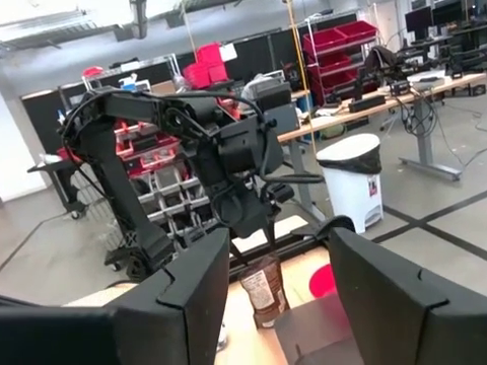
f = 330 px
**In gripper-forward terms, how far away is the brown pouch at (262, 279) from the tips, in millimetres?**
Approx. 346 mm

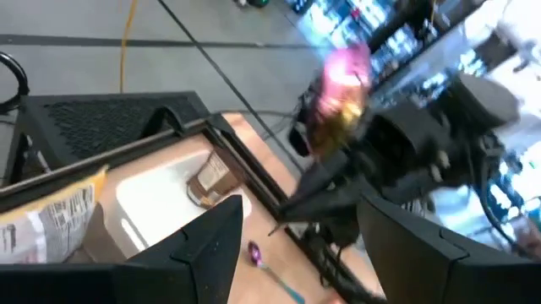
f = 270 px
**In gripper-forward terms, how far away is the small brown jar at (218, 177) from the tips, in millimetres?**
Approx. 325 mm

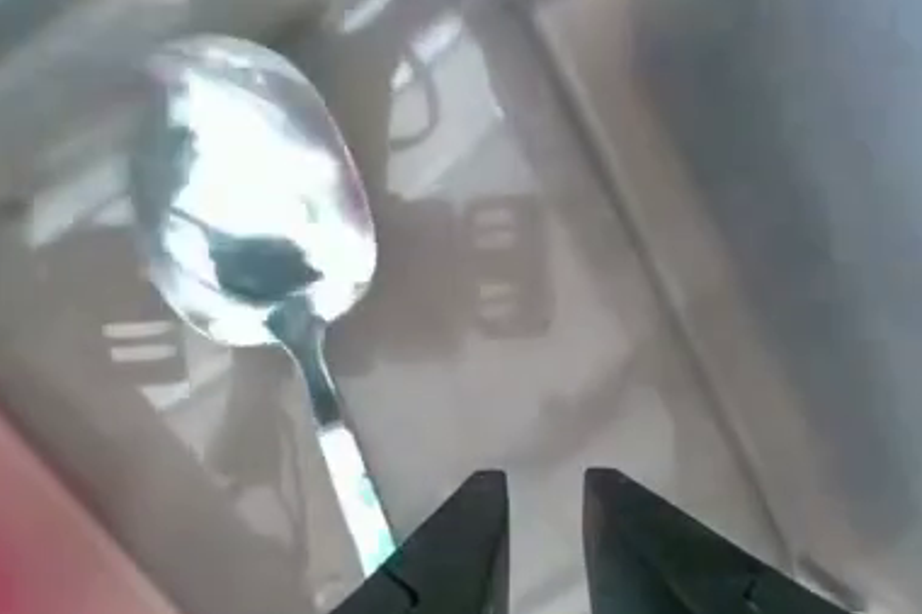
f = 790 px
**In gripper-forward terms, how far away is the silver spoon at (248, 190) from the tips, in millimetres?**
Approx. 34 mm

